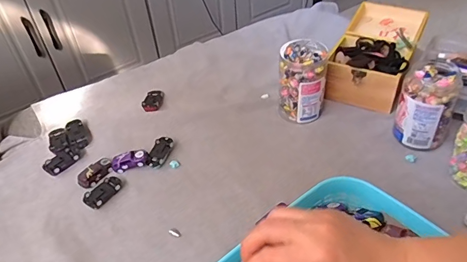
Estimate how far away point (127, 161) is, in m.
0.67
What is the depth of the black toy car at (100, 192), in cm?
64.1
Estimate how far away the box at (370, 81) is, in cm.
80.9
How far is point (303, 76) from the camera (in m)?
0.69
